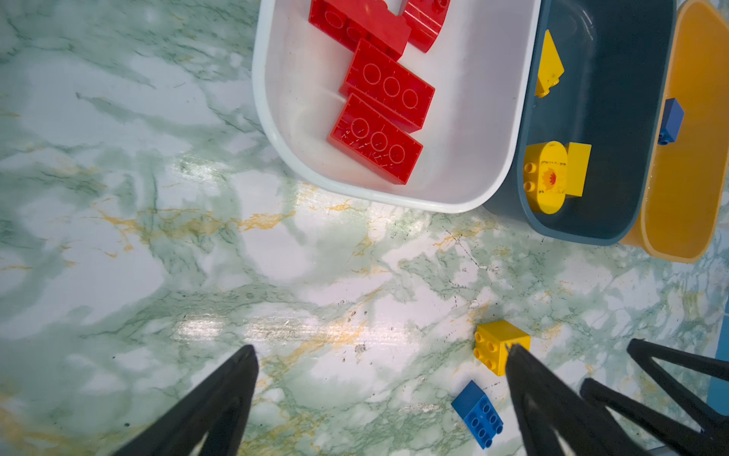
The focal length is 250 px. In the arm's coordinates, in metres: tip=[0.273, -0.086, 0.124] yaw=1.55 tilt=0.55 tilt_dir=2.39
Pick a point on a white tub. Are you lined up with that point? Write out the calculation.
White tub: pixel (300, 130)
Where the gripper would land: (320, 271)
Gap right in the picture ≈ -0.015 m
Gap up in the picture ≈ 0.100 m
Picture right, in the arm's axes = (cos(yaw), sin(yaw)) = (cos(1.55), sin(1.55)) = (0.021, 1.000)
Picture up, in the arm's axes = (-sin(yaw), cos(yaw)) = (-1.000, 0.021)
Move = gap right × picture right + gap up × picture up = -0.015 × (0.021, 1.000) + 0.100 × (-1.000, 0.021) = (-0.100, -0.013) m
Target = tip + move = (0.273, -0.086) + (-0.100, -0.013) = (0.173, -0.099) m
Distance to move = √((-0.100)² + (-0.013)²) = 0.101 m
Lined up (within 0.02 m)? 0.101 ≥ 0.02, so no
